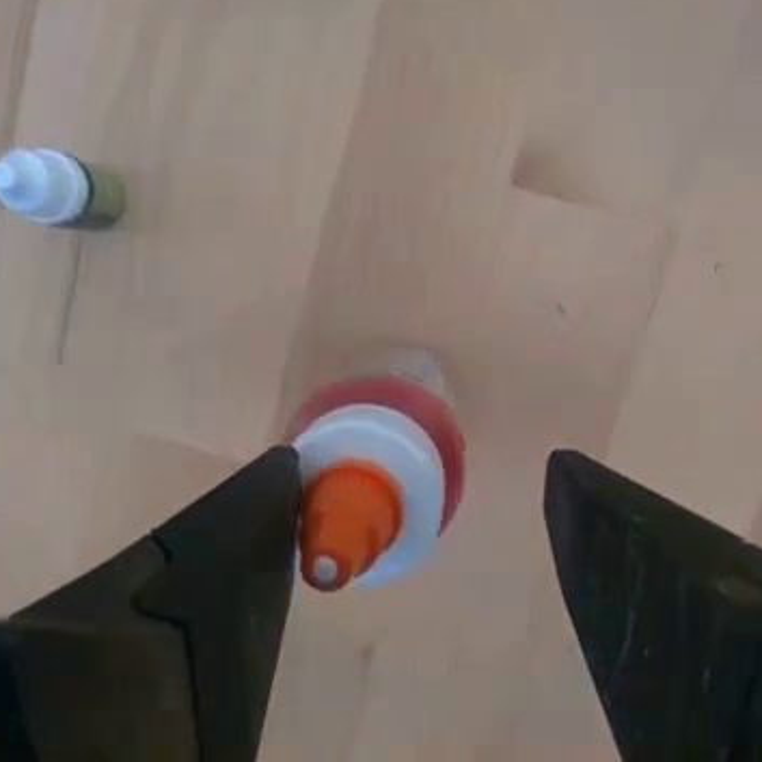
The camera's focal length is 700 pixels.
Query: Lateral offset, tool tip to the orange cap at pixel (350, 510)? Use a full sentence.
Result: Taken left-right from the claw, the orange cap at pixel (350, 510) is located 1.1 centimetres to the left.
